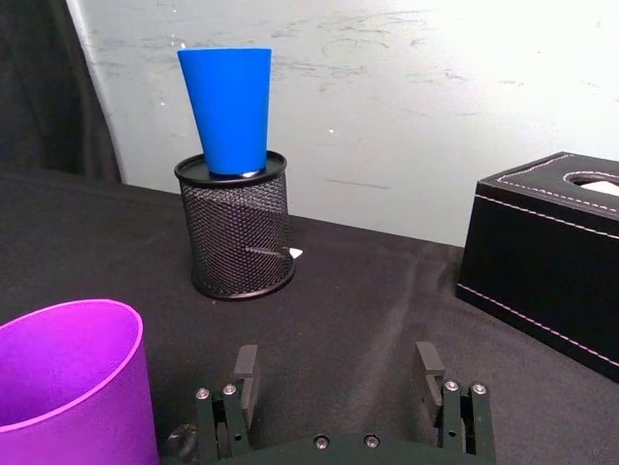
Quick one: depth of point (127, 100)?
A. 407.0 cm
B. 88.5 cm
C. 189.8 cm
B.
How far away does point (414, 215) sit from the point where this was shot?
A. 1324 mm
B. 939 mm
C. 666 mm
C.
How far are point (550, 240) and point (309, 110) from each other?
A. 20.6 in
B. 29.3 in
A.
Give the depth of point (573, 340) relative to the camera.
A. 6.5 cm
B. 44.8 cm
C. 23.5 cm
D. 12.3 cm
C.
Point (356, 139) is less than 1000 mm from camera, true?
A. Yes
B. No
A.
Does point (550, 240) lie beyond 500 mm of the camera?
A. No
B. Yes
A.
